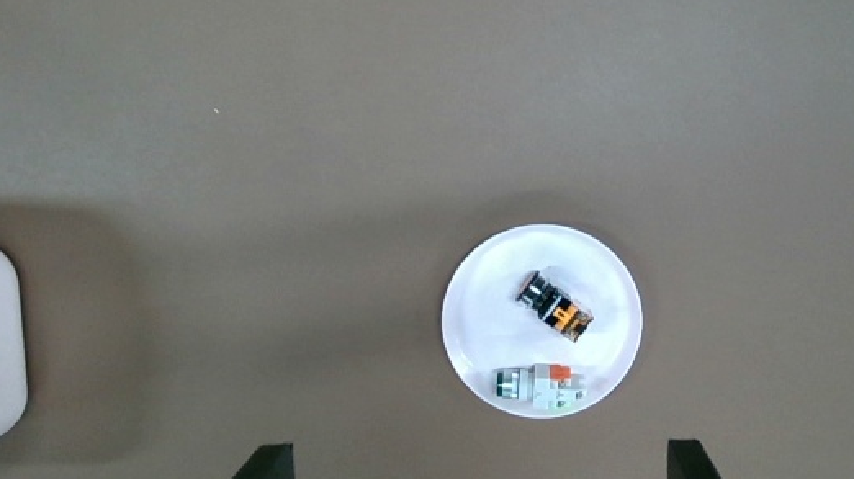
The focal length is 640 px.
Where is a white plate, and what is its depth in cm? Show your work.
Location: (491, 334)
Endpoints: (442, 321), (642, 321)
Size in pixels = 642 - 442 = 200 px
True size: about 18.8 cm
Distance from the camera = focal length * true size / size in pixels = 640 * 18.8 / 200 = 60.2 cm
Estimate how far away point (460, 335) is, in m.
0.602
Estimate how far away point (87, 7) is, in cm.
56.9
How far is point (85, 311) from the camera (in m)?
0.606
